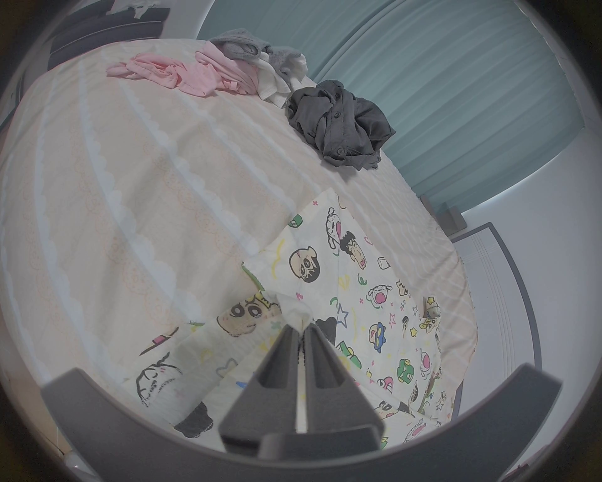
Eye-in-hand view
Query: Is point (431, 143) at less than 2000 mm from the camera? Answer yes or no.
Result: Yes
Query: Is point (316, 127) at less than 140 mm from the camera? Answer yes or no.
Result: No
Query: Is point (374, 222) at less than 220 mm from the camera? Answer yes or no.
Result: No
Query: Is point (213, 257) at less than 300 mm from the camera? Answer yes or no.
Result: Yes
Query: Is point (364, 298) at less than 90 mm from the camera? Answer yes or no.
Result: No
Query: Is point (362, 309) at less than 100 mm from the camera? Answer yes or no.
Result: No
